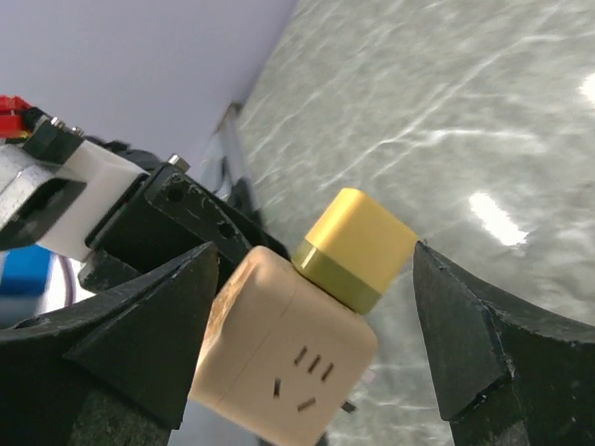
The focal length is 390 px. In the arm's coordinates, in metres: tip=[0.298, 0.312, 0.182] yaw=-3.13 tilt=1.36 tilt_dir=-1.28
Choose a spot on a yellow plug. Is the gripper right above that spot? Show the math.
Yellow plug: pixel (357, 246)
Where the gripper would land: (361, 261)
Offset right in the image ≈ -0.001 m
Offset up in the image ≈ 0.006 m
Image right, in the arm's axes = (cos(yaw), sin(yaw)) = (cos(-3.13), sin(-3.13)) = (-1.000, -0.012)
Image up, in the arm's axes = (-sin(yaw), cos(yaw)) = (0.012, -1.000)
Move = offset right × image right + offset up × image up = -0.001 × (-1.000, -0.012) + 0.006 × (0.012, -1.000) = (0.001, -0.006) m
New position = tip + move = (0.298, 0.312) + (0.001, -0.006) = (0.299, 0.306) m
Distance to move = √(0.001² + (-0.006)²) = 0.006 m
Lined up (within 0.02 m)? 0.006 < 0.02, so yes
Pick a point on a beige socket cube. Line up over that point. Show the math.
Beige socket cube: pixel (285, 355)
Where the gripper would land: (361, 261)
Offset right in the image ≈ -0.010 m
Offset up in the image ≈ -0.037 m
Image right, in the arm's axes = (cos(yaw), sin(yaw)) = (cos(-3.13), sin(-3.13)) = (-1.000, -0.012)
Image up, in the arm's axes = (-sin(yaw), cos(yaw)) = (0.012, -1.000)
Move = offset right × image right + offset up × image up = -0.010 × (-1.000, -0.012) + (-0.037) × (0.012, -1.000) = (0.010, 0.037) m
New position = tip + move = (0.298, 0.312) + (0.010, 0.037) = (0.308, 0.349) m
Distance to move = √(0.010² + 0.037²) = 0.038 m
Already lined up (within 0.02 m)? 0.038 ≥ 0.02, so no
